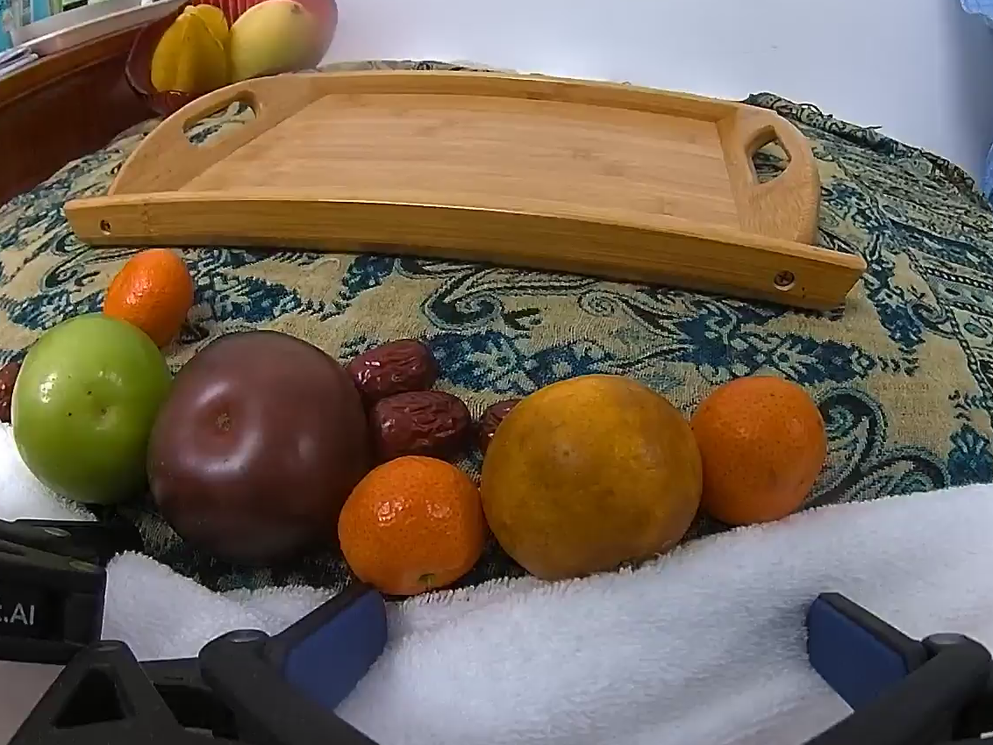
> Going by the picture, should the patterned cloth seen at (961,367) be shifted left or right to make it more off-centre?
Right
> Want the green apple farther from the image centre? Push it from which side, left or right?
Right
> In a Ken Burns effect going from the green apple to the large yellow-orange fruit seen at (591,474), does the view drift right or left?
Right
